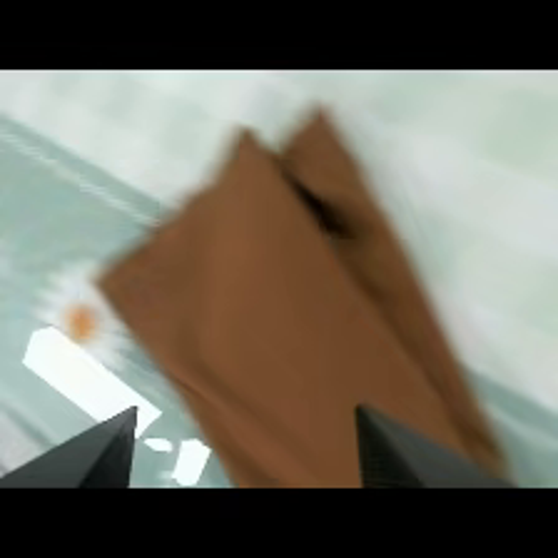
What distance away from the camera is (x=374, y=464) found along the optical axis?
0.176 metres

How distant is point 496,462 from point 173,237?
267mm

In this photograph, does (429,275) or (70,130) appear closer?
(429,275)

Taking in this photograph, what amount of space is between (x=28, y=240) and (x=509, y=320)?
1.400ft

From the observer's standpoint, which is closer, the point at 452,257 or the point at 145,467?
the point at 452,257

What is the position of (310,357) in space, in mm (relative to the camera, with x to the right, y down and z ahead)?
(46, 32, 385)

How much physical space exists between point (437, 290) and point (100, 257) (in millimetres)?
287

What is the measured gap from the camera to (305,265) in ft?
1.254

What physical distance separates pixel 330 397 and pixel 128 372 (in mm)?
195

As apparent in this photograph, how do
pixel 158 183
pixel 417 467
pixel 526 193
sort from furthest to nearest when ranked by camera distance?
pixel 158 183 → pixel 526 193 → pixel 417 467

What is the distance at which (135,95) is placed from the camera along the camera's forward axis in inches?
17.98

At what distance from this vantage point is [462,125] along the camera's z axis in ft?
1.071

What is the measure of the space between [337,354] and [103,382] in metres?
0.236

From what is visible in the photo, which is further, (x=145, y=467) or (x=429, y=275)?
(x=145, y=467)

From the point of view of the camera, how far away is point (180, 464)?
0.480m

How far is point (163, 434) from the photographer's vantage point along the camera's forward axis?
485 mm

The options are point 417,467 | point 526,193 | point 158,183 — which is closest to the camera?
point 417,467

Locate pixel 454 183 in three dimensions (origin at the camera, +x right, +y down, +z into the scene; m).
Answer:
(0.124, -0.074, 0.334)

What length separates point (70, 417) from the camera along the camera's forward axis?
545 mm

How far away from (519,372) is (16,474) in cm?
29.2

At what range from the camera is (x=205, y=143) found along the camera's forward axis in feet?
1.392

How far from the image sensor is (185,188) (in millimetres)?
439

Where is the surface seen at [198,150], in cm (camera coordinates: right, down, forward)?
(-3.3, -12.0, 42.9)
